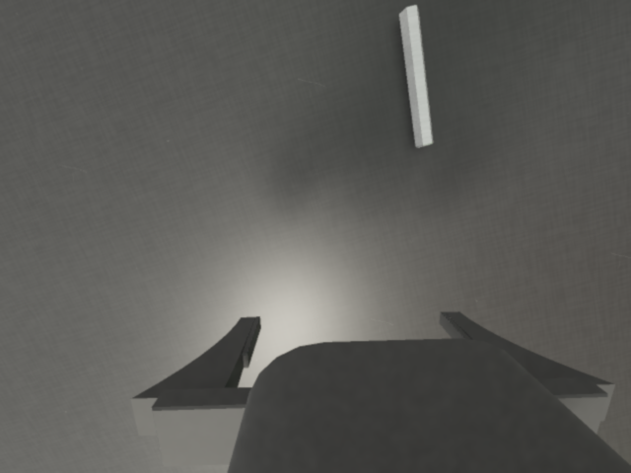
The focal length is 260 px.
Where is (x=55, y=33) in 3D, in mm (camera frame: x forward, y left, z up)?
(146, 145, 113)

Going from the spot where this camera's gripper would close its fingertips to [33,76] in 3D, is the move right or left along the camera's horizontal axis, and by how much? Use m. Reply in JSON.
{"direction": "left", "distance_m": 0.177}

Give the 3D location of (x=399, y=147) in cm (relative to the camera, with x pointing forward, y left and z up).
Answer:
(15.3, -4.9, 5.2)

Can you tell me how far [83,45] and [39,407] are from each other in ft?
0.830

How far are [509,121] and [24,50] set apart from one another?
0.278 m

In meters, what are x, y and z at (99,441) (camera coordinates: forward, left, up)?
(0.202, 0.167, -0.159)

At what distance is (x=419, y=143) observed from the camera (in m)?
0.146

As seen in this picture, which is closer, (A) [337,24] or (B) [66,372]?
(A) [337,24]

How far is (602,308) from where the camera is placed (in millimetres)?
170

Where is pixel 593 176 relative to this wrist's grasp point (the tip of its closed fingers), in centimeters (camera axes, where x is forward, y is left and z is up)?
(4.4, -14.8, 7.0)

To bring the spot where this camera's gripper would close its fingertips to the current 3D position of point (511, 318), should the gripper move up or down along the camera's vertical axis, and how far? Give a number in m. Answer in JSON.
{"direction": "down", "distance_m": 0.019}

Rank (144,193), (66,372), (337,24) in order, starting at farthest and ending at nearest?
(66,372)
(144,193)
(337,24)

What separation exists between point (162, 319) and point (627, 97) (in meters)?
0.311

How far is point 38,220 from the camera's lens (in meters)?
0.167

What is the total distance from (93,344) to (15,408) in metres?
0.089

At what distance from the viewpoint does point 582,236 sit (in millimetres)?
161

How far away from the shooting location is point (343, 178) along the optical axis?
6.20 inches

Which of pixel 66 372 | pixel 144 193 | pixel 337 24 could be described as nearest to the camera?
pixel 337 24

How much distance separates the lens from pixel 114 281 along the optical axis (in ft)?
0.573

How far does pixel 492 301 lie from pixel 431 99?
0.132 m

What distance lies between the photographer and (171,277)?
0.568ft

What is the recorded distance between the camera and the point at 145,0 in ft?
0.464

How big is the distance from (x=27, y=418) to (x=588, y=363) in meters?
0.409

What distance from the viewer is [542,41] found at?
14.1 cm

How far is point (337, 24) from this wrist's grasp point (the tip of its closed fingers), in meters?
0.153

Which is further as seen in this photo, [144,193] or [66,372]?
[66,372]

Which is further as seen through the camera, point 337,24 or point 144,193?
point 144,193
